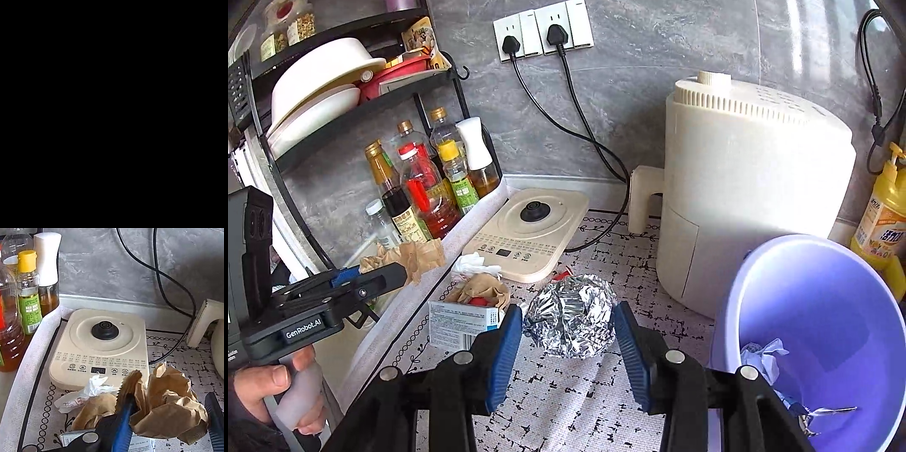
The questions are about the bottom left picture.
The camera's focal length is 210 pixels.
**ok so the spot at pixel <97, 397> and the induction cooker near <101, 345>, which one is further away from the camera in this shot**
induction cooker near <101, 345>

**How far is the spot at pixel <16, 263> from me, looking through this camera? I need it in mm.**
347

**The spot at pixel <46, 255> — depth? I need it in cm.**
36.4

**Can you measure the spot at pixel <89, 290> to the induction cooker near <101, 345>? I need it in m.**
0.157

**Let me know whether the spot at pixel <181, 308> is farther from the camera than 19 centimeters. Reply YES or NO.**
YES

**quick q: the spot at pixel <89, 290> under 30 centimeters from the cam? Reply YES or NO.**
NO

